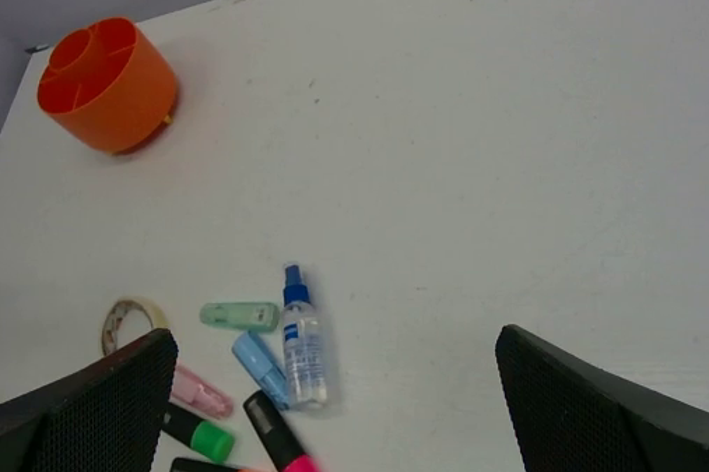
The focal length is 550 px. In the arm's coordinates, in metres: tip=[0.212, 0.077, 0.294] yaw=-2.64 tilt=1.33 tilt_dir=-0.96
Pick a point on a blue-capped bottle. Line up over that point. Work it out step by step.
Blue-capped bottle: pixel (304, 352)
Spot straight below the gripper: (514, 439)
Gap right in the image ≈ -0.159 m
Gap up in the image ≈ 0.076 m
Image right, in the arm's axes = (cos(yaw), sin(yaw)) = (cos(-2.64), sin(-2.64)) = (-0.877, -0.481)
Image up, in the arm's axes = (-sin(yaw), cos(yaw)) = (0.481, -0.877)
Move = gap right × image right + gap up × image up = -0.159 × (-0.877, -0.481) + 0.076 × (0.481, -0.877) = (0.176, 0.010) m
Target = tip + move = (0.212, 0.077) + (0.176, 0.010) = (0.388, 0.087) m
Distance to move = √(0.176² + 0.010²) = 0.176 m
Lined up to begin with (within 0.02 m)? 0.176 ≥ 0.02, so no
